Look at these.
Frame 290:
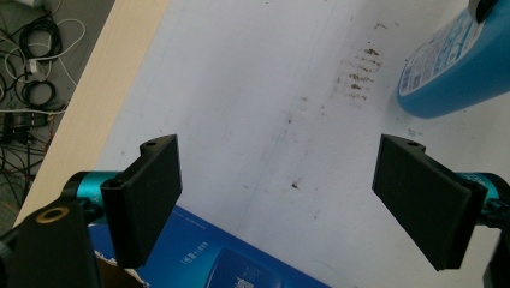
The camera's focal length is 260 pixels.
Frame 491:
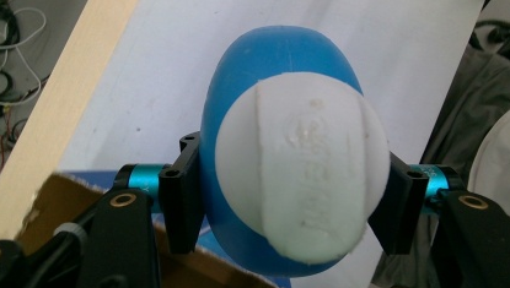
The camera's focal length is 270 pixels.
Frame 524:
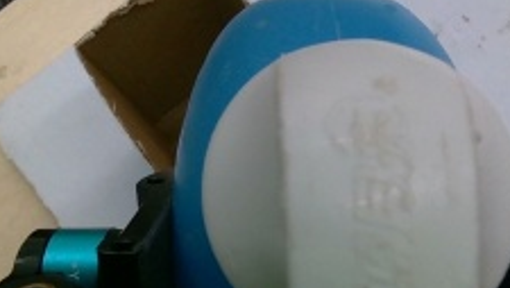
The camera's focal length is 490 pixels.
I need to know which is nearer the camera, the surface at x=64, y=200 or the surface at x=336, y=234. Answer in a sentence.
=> That's the surface at x=336, y=234.
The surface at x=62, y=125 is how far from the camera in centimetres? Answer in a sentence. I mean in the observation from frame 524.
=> It's about 46.5 cm away.
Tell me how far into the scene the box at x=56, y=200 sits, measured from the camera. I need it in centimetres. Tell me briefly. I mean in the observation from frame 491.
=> Depth: 26.4 cm.
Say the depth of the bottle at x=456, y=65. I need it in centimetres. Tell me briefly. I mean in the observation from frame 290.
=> Somewhere near 17.1 cm.
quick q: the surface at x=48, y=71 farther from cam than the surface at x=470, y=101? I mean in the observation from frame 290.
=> yes
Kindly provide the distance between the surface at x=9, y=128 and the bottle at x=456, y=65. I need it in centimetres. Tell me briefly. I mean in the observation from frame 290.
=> 154.4 cm
